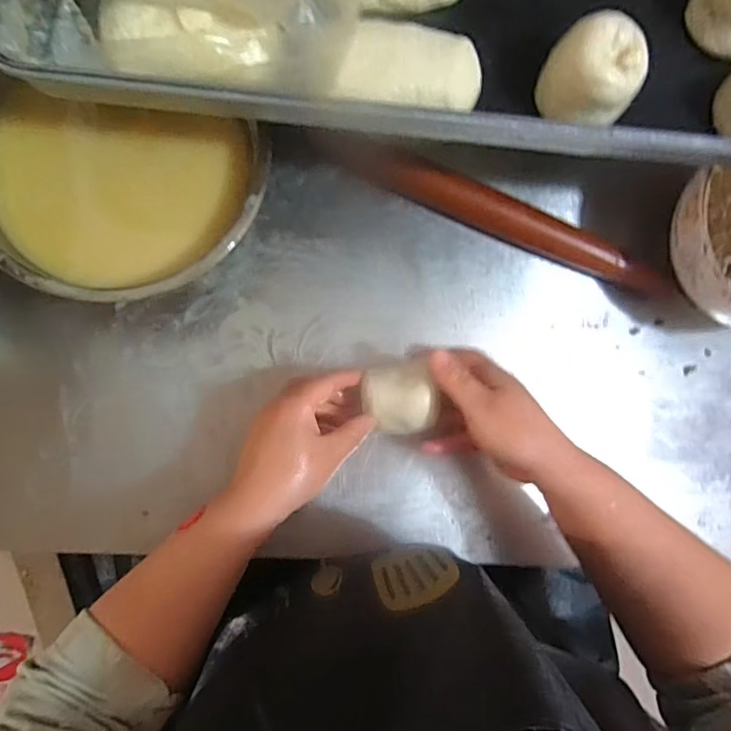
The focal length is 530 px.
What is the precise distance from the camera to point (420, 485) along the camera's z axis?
44.9 cm

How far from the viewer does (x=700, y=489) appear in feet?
1.64

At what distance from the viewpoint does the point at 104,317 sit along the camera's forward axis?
1.412 ft

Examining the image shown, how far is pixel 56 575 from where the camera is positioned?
0.45 metres

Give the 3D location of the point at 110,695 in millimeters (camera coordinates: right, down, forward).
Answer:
(-147, 190, 278)

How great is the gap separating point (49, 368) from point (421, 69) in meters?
0.35

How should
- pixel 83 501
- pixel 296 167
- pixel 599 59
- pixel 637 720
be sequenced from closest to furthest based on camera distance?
pixel 637 720, pixel 599 59, pixel 83 501, pixel 296 167

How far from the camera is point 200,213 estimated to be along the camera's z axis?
1.382ft

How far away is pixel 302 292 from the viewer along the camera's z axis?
1.517 feet

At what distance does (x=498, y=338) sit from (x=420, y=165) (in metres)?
0.17

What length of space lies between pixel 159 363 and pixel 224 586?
19.3cm

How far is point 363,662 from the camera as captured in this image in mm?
272

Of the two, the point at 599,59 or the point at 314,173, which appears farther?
the point at 314,173

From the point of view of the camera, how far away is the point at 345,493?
17.42 inches

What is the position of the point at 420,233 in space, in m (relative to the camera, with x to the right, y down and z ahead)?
(0.045, -0.112, 0.481)

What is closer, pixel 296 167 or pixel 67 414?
pixel 67 414

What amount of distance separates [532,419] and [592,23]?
0.24 m

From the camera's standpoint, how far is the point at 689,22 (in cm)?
41.8

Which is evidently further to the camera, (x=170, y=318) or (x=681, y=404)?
(x=681, y=404)

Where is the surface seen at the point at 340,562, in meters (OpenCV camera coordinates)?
(-0.018, 0.135, 0.350)

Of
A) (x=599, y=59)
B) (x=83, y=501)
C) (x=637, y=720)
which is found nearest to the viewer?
(x=637, y=720)

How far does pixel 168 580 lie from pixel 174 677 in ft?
0.19

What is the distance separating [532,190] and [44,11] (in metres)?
0.39
